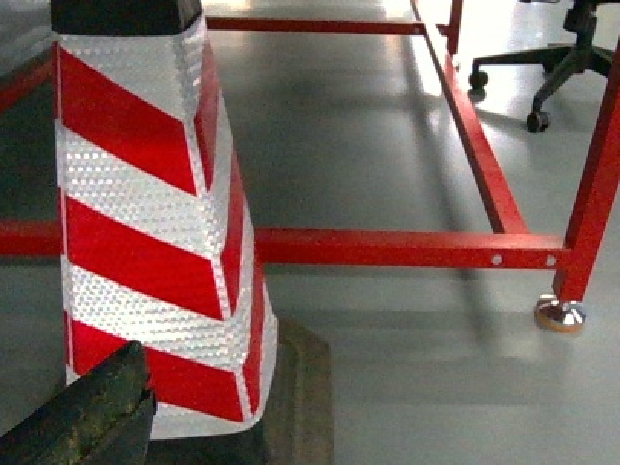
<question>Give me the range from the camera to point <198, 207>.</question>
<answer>0.553 metres.</answer>
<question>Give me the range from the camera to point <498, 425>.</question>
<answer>0.790 metres.</answer>
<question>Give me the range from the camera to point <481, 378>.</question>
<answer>0.861 metres.</answer>
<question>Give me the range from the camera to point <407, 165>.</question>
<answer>1.451 metres.</answer>
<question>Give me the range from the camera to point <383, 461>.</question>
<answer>0.749 metres.</answer>
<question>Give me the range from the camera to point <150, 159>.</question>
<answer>0.534 metres.</answer>
